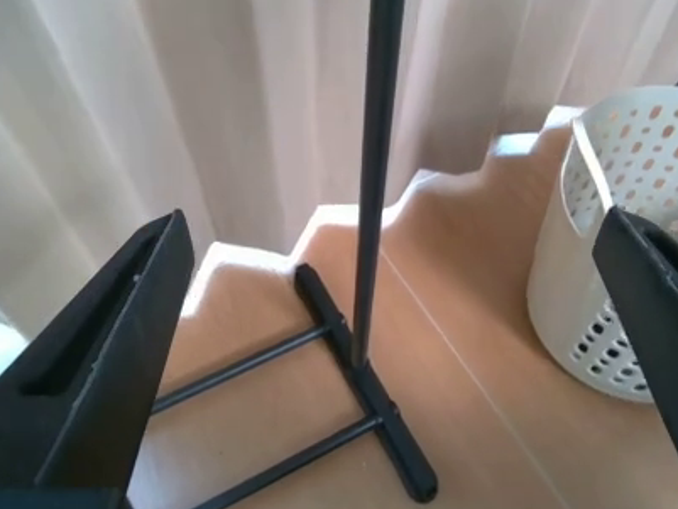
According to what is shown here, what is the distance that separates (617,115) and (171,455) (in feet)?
2.606

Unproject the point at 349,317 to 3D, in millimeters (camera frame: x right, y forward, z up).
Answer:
(18, 898, -101)

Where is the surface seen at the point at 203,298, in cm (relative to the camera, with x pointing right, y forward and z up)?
(-22.0, 91.3, -7.2)

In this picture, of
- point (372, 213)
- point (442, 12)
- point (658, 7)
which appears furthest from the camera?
point (658, 7)

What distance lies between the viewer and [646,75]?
114.9 cm

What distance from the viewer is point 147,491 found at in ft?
2.428

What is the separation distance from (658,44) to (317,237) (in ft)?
2.624

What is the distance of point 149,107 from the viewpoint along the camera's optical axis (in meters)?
0.664

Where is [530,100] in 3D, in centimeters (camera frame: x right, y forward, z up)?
(35.3, 100.0, 28.4)

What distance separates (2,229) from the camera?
25.22 inches

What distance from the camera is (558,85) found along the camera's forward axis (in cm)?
101.9

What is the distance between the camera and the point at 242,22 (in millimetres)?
583

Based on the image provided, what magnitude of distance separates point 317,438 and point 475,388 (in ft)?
0.819

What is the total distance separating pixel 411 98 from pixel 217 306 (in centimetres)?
44.8

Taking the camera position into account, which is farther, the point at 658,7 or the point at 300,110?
the point at 658,7

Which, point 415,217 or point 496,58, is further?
point 415,217

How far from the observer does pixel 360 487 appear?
744 millimetres

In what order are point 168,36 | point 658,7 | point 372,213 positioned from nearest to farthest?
1. point 372,213
2. point 168,36
3. point 658,7

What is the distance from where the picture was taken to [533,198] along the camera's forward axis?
41.28 inches

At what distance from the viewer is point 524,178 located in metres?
1.079

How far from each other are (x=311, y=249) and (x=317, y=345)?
0.187 meters

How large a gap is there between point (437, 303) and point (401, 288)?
0.064 meters

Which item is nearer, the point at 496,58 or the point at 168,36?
the point at 168,36
